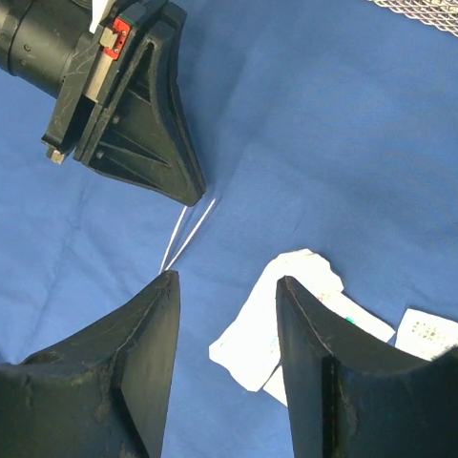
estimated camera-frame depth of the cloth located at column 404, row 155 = 26.2 cm
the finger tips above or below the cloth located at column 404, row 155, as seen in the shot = Below
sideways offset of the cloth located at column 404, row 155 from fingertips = Right by 11.1 cm
